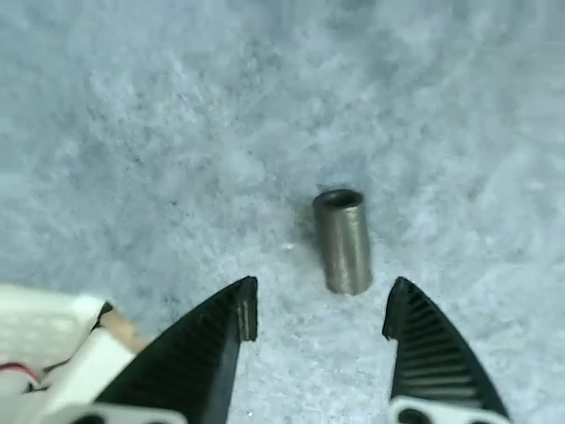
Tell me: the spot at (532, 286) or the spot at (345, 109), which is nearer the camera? The spot at (345, 109).
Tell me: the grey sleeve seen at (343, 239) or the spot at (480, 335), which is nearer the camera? The grey sleeve seen at (343, 239).
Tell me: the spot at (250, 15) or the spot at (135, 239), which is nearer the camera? The spot at (250, 15).
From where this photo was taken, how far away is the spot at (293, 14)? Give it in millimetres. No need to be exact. 119 millimetres.
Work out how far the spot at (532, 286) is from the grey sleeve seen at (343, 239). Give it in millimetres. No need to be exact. 78 millimetres.
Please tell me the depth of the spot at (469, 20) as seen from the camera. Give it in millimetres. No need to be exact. 115 millimetres.
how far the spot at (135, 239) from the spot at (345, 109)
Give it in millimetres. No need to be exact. 94 millimetres.
